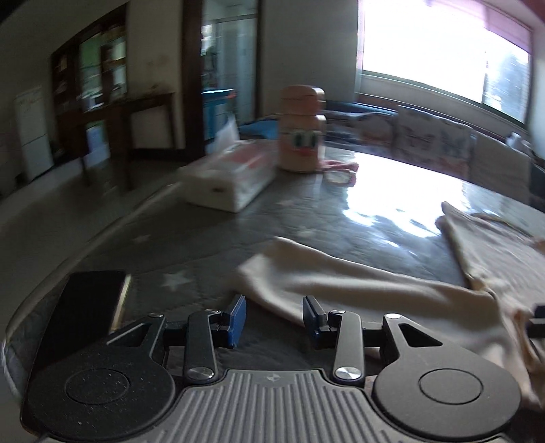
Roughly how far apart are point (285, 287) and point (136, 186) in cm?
230.2

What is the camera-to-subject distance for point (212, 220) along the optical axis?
0.955ft

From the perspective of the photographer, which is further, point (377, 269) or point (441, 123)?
point (441, 123)

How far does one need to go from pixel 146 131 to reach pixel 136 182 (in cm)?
68.7

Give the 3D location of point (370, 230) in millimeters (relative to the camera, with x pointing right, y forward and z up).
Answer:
(114, 288, 11)

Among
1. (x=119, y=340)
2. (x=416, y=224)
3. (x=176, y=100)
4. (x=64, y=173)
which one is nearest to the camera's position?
(x=119, y=340)

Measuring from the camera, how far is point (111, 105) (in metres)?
1.722

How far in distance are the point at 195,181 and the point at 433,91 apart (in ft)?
8.531

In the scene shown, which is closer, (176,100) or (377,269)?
(377,269)

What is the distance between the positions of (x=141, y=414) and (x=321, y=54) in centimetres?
212.5

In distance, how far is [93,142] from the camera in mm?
2863

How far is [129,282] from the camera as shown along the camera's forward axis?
0.195 meters

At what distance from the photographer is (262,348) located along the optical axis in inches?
6.40

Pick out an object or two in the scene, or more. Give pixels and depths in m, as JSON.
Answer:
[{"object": "dark phone-like slab", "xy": [85, 307], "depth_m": 0.163}]

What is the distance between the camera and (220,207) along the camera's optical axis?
1.004 feet

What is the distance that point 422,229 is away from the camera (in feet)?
0.969

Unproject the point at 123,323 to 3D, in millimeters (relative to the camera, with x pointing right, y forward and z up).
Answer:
(-120, 167, -66)

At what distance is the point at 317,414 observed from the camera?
0.044 m
